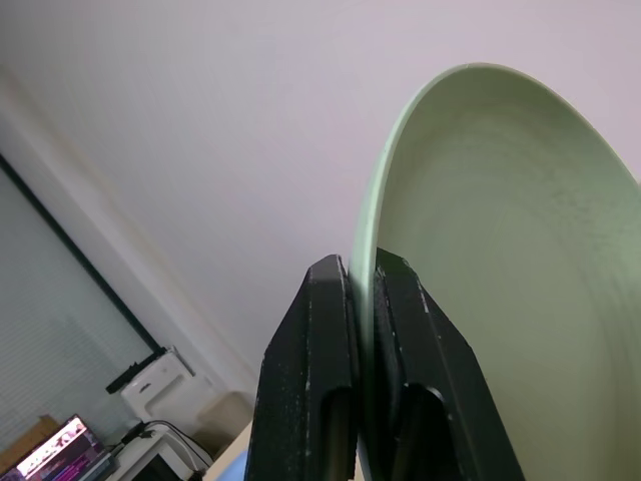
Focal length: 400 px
camera depth of the point at (274, 83) = 807 mm
camera depth of the point at (328, 294) = 73 mm
camera depth of the point at (429, 253) = 128 mm
